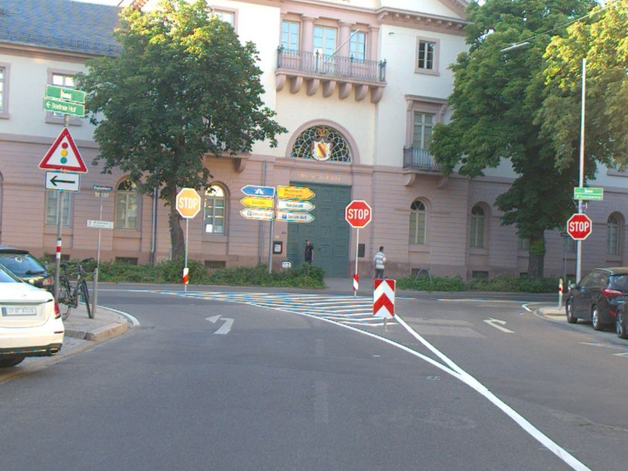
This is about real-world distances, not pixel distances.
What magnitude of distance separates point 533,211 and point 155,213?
17.9 m

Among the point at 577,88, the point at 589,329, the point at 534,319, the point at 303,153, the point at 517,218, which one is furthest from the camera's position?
the point at 303,153

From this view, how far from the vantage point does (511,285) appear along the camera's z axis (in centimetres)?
4599

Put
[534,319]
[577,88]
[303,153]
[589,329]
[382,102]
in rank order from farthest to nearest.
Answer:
1. [303,153]
2. [382,102]
3. [577,88]
4. [534,319]
5. [589,329]

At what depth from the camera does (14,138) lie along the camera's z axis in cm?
4323

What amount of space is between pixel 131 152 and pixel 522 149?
56.0ft

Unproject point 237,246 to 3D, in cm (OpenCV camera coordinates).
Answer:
(-364, 49, 4653)

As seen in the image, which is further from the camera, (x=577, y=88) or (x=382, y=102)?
(x=382, y=102)

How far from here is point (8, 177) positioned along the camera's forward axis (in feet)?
142

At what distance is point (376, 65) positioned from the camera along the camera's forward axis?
49663mm

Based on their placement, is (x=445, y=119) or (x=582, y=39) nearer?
(x=582, y=39)

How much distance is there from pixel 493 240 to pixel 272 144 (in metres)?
13.8

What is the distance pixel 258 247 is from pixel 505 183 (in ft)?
48.7

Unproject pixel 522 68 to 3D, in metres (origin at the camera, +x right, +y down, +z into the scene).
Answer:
(9.10, -6.95, 41.99)

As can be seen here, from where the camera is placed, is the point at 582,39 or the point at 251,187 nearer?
the point at 582,39

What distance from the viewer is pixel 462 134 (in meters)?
45.7

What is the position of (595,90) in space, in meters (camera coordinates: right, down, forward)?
(10.27, -5.02, 34.88)

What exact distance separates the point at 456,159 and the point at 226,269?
1205 centimetres

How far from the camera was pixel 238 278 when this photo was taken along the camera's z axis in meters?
40.9

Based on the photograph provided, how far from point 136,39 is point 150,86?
1.99m

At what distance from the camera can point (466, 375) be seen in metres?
12.8

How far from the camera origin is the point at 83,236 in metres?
44.4

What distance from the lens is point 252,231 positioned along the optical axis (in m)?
46.8
